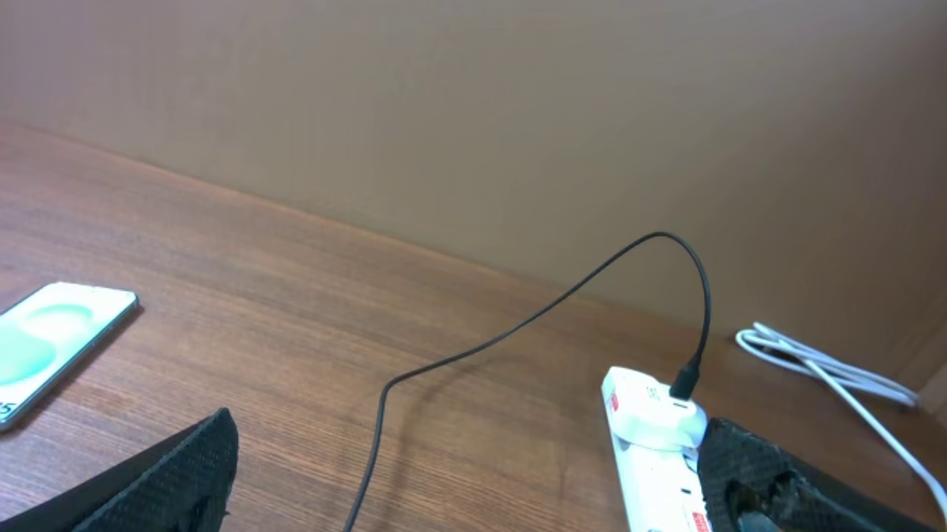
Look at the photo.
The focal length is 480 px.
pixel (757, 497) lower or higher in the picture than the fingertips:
Lower.
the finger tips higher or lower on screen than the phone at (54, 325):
Lower.
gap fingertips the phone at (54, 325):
38 cm.
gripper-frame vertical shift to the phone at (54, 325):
11 cm down.
